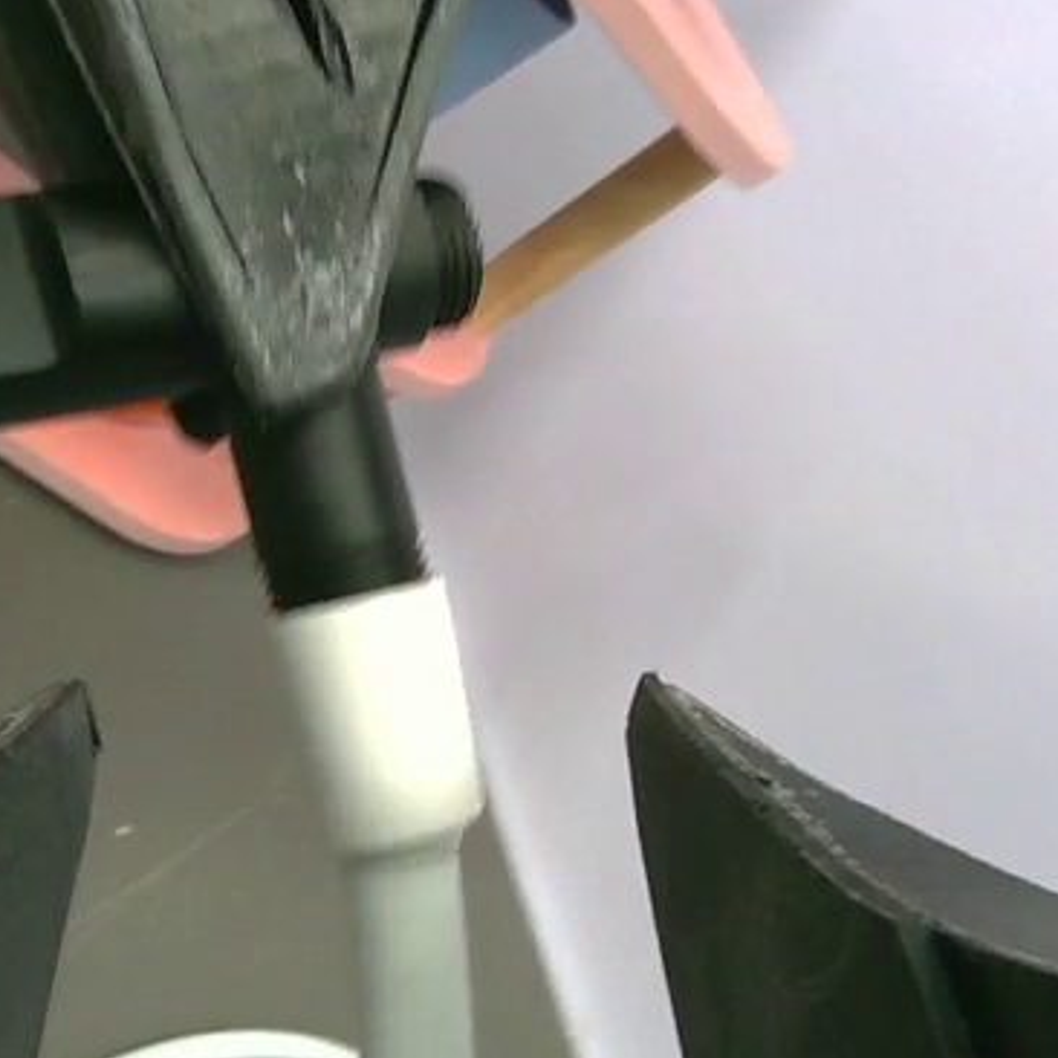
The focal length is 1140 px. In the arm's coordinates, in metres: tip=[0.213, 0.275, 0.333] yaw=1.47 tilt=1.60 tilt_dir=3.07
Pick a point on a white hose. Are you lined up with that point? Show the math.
White hose: at (226, 1047)
Where the gripper would land, going straight down: (364, 712)
Offset right in the image: about 0.238 m (measured in the arm's xy plane; from this camera angle, the point appears left of the landing spot)
Offset up in the image: about 0.089 m (measured in the arm's xy plane; from this camera angle, the point appears below the landing spot)
Image right, in the arm's axes = (cos(yaw), sin(yaw)) = (cos(1.47), sin(1.47)) = (0.101, 0.995)
Image up, in the arm's axes = (-sin(yaw), cos(yaw)) = (-0.995, 0.101)
Move = offset right * image right + offset up * image up = 0.238 * (0.101, 0.995) + 0.089 * (-0.995, 0.101) = (-0.065, 0.246) m
Goal = tip + move = (0.213, 0.275) + (-0.065, 0.246) = (0.148, 0.521) m
Distance to move = sqrt((-0.065)^2 + 0.246^2) = 0.254 m
Lined up (within 0.02 m)? 0.254 >= 0.02, so no
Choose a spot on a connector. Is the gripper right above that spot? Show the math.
Connector: at (330, 498)
Where the gripper would land, going straight down: (364, 712)
Offset right in the image: about -0.026 m
Offset up in the image: about 0.007 m
Image right, in the arm's axes = (cos(yaw), sin(yaw)) = (cos(1.47), sin(1.47)) = (0.101, 0.995)
Image up, in the arm's axes = (-sin(yaw), cos(yaw)) = (-0.995, 0.101)
Move = offset right * image right + offset up * image up = -0.026 * (0.101, 0.995) + 0.007 * (-0.995, 0.101) = (-0.010, -0.025) m
Goal = tip + move = (0.213, 0.275) + (-0.010, -0.025) = (0.203, 0.250) m
Distance to move = sqrt((-0.010)^2 + (-0.025)^2) = 0.027 m
Lined up (within 0.02 m)? 0.027 >= 0.02, so no
